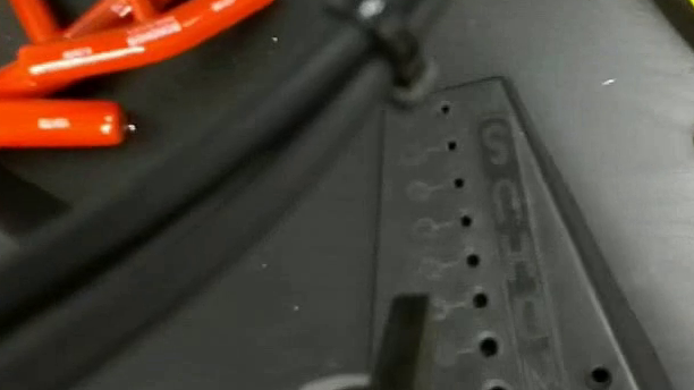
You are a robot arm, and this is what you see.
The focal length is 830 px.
How far away does the black sloped hex-key stand at (501, 273) sit from the point where this was shot in cm? No need to be exact. Leave out the unit.
=> 32
Could you check which is nearer to the camera, the point at (354, 353) or the point at (61, 16)?
=> point at (354, 353)
How far does the camera sit from the point at (513, 354) in cm? No need to be exact. Leave out the unit.
=> 30
What's the z-distance of the point at (646, 145) from the camera in cm? No need to be exact. Leave out the unit.
=> 33
The point at (551, 381) is it farther from camera than the point at (221, 104)? Reply YES or NO.
=> NO.
How far back from the lens is the point at (673, 16) in cm? No need to be exact. Leave out the unit.
=> 33
Measure how far the point at (673, 16) and the point at (354, 353) are from each other. Answer in cm. No need to be exact. Leave out the unit.
=> 20
